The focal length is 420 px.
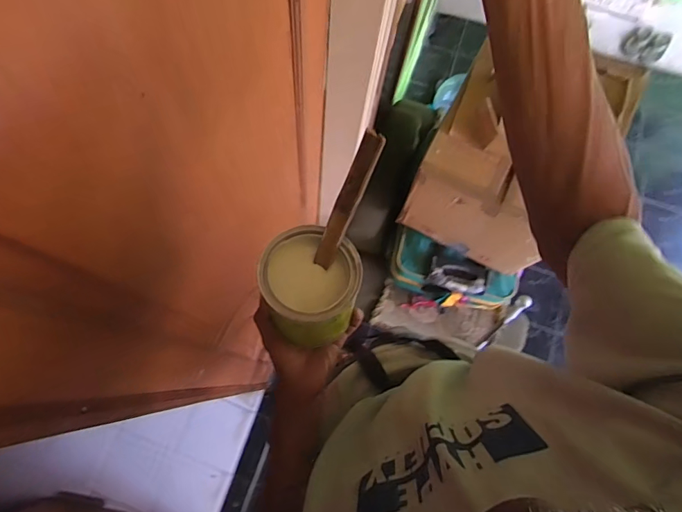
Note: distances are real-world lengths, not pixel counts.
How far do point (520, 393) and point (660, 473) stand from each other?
0.13 m

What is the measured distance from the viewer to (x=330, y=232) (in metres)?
0.44

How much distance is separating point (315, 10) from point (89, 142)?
50.7 cm

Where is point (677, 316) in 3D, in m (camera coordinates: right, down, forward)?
(0.205, 0.037, 0.281)

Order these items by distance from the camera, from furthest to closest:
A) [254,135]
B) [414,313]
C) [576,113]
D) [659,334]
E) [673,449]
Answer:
[414,313], [254,135], [576,113], [659,334], [673,449]

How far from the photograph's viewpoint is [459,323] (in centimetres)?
166.5

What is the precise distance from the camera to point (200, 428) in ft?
7.04

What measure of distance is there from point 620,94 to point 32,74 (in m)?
1.29

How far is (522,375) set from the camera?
0.37 m

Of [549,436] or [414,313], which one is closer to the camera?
[549,436]

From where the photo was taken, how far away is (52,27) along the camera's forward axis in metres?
0.22

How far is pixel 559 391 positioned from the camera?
319 mm

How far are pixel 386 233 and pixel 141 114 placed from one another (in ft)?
4.52

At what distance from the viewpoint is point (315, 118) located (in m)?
0.94

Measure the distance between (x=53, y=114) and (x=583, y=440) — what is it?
1.229ft

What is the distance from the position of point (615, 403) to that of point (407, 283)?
1.32 metres

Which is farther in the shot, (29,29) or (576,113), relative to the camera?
(576,113)

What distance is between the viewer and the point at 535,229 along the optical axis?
0.41 meters

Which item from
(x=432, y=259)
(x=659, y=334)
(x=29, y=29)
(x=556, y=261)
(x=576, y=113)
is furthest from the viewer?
(x=432, y=259)

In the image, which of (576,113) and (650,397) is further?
(576,113)

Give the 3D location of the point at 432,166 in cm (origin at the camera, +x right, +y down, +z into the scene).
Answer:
(24.2, -23.8, 115.9)

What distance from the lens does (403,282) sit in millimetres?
1614

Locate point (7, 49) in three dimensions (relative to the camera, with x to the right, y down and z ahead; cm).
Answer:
(-16.9, -10.5, 20.0)
